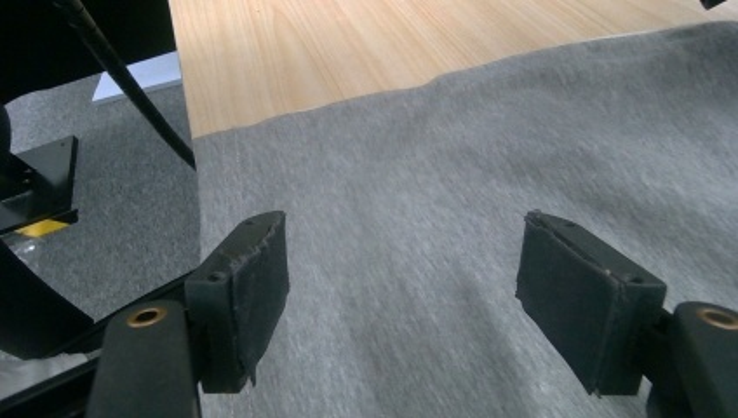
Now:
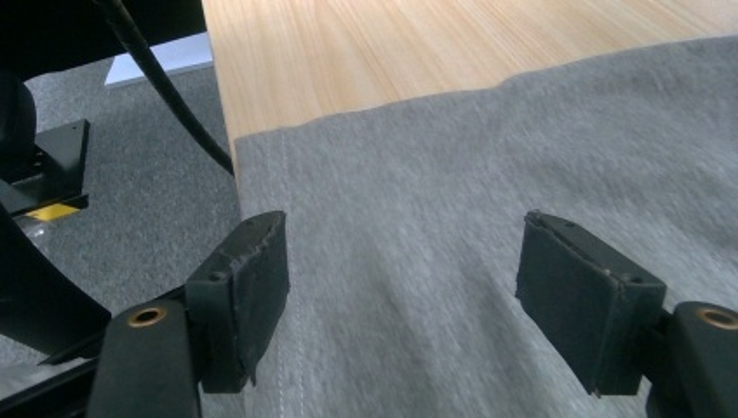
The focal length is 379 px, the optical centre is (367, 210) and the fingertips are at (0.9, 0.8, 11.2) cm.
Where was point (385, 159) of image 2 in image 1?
[325, 151]
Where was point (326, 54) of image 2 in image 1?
[281, 63]
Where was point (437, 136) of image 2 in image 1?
[370, 129]
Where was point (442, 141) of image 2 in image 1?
[374, 134]
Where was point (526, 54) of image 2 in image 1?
[457, 57]
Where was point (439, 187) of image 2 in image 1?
[371, 173]
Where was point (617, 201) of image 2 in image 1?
[520, 178]
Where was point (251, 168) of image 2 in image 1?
[208, 163]
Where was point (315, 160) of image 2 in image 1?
[264, 154]
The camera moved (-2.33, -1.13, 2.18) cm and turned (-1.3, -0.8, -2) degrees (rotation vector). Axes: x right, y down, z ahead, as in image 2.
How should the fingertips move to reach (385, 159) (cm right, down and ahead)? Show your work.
Match in image 1: (325, 151)
Lens distortion: small
Without the rotation = (325, 151) rotated by (1.3, 0.8, 2) degrees = (332, 141)
Parallax in x = 332 - 385 = -53 px
Pixels from centre = 332 - 367 = -35 px
Depth = (focal length * move right - pixels from centre * move ahead) / parallax = (379 * (-2.33) - (-35) * 2.18) / (-53) = (-883.07 - (-76.3)) / (-53) = -806.77 / (-53) = 15.2 cm
Right of the camera = (x - centre x) * depth / focal length = (385 - 367) * 15.2 / 379 = 0.7 cm
Down from the camera = (y - centre y) * depth / focal length = (159 - 210) * 15.2 / 379 = -2.0 cm
Offset = (right, down, depth) - fingertips = (0.7, -2.0, 15.2) - (0.9, 0.8, 11.2) = (-0.2, -2.8, 4.0) cm
Between the fingers? no
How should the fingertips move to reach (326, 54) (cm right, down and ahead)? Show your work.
Match in image 1: (281, 63)
Lens distortion: small
Without the rotation = (281, 63) rotated by (1.3, 0.8, 2) degrees = (291, 51)
Parallax in x = 291 - 326 = -35 px
Pixels from centre = 291 - 367 = -76 px
Depth = (focal length * move right - pixels from centre * move ahead) / parallax = (379 * (-2.33) - (-76) * 2.18) / (-35) = (-883.07 - (-165.68)) / (-35) = -717.39 / (-35) = 20.5 cm
Right of the camera = (x - centre x) * depth / focal length = (326 - 367) * 20.5 / 379 = -2.2 cm
Down from the camera = (y - centre y) * depth / focal length = (54 - 210) * 20.5 / 379 = -8.4 cm
Offset = (right, down, depth) - fingertips = (-2.2, -8.4, 20.5) - (0.9, 0.8, 11.2) = (-3.1, -9.2, 9.3) cm
Between the fingers? no
